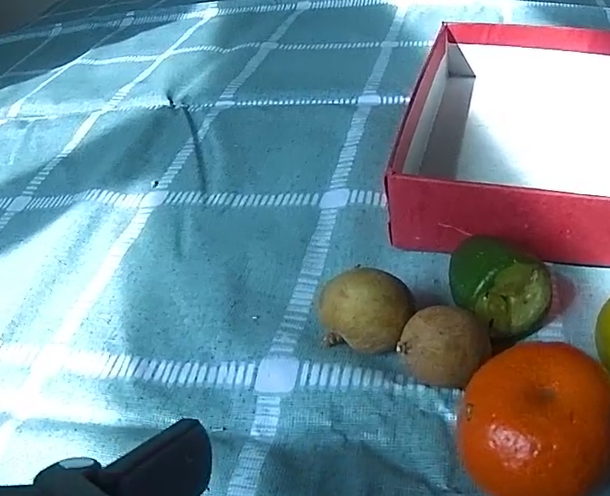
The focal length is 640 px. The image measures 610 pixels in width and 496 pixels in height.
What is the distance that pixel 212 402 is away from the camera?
19.9cm

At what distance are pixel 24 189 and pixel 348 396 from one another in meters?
0.242

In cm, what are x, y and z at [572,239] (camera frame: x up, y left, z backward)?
(0.3, -9.6, -21.5)

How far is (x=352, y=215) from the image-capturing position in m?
0.271

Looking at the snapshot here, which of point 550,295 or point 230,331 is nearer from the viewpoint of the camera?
point 550,295

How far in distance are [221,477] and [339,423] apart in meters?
0.039

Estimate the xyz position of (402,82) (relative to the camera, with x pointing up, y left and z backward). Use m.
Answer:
(0.103, -0.058, -0.380)

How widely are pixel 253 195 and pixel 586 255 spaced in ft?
0.496

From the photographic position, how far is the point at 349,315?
7.66 inches

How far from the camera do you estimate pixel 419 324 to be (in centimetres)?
18.5

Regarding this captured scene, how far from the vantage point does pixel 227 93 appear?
396 mm

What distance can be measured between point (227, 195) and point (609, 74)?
0.235 metres

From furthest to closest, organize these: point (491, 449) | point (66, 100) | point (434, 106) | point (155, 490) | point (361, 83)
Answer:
1. point (66, 100)
2. point (361, 83)
3. point (434, 106)
4. point (491, 449)
5. point (155, 490)

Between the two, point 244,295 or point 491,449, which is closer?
point 491,449

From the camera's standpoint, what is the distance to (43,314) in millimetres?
246

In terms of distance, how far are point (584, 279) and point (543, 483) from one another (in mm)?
105

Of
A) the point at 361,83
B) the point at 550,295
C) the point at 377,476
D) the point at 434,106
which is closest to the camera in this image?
the point at 377,476

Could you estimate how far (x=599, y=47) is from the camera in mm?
339

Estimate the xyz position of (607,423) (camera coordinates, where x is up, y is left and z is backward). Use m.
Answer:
(-0.042, -0.072, -0.136)

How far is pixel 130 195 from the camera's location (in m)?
0.312

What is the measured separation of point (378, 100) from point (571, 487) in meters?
0.269

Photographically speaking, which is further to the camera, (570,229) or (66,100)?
(66,100)

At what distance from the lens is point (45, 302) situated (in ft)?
0.828
